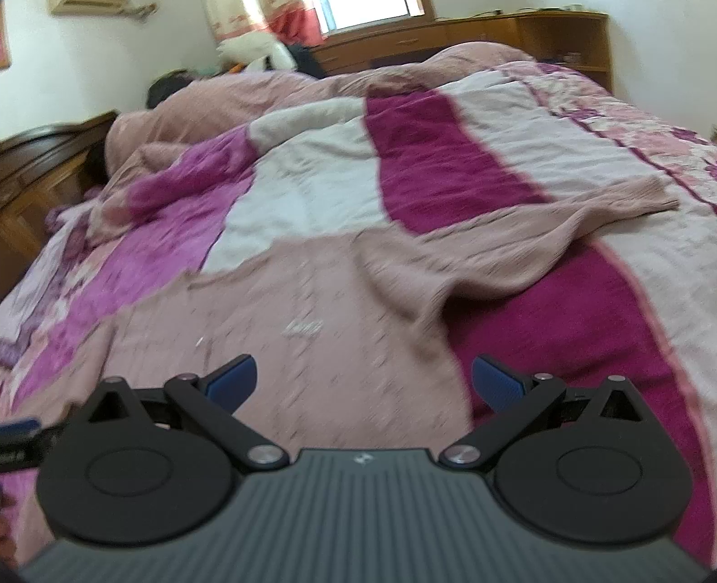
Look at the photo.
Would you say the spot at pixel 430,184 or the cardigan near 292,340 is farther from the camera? The spot at pixel 430,184.
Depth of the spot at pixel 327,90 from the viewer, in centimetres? ~77.5 cm.
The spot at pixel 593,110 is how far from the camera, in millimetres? ~512 mm.
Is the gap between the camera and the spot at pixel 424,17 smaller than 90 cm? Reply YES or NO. NO.
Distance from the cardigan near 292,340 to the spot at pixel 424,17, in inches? ~113.9 in.
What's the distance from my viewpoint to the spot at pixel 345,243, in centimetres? ~38.0 cm.
